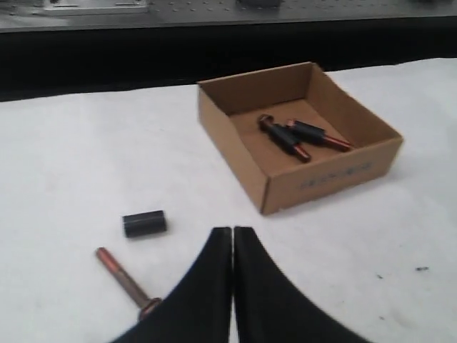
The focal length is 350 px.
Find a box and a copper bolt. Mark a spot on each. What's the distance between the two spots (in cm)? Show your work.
Box: pixel (298, 92), depth ≈ 44.3 cm
Copper bolt: pixel (146, 304), depth ≈ 23.6 cm
Offset in the image plane ≈ 22.8 cm
Depth offset = 44.3 - 23.6 = 20.7 cm
Total distance = √(offset in the image plane² + depth offset²) = √(22.8² + 20.7²) = 30.8 cm
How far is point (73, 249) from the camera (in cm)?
27.6
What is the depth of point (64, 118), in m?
0.39
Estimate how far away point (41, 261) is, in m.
0.27
